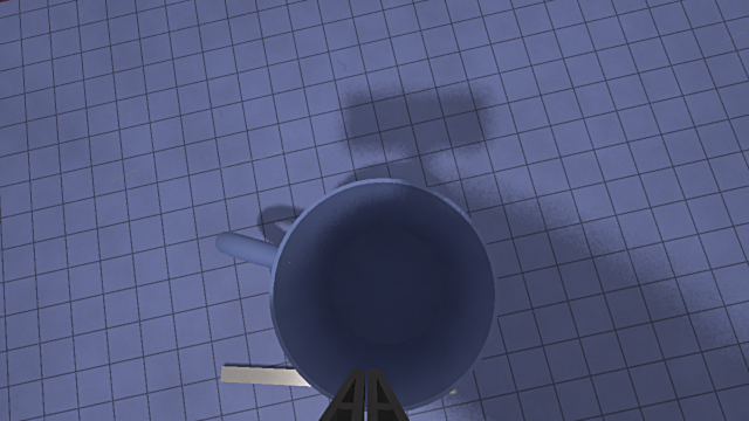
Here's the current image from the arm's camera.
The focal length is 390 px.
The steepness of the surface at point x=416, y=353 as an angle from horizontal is 84 degrees.
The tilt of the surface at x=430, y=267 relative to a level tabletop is 0 degrees.
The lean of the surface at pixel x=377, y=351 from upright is 6 degrees.
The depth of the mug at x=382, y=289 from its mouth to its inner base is 3.5 in.
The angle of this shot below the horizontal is 80 degrees.
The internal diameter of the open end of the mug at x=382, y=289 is 3.1 in.
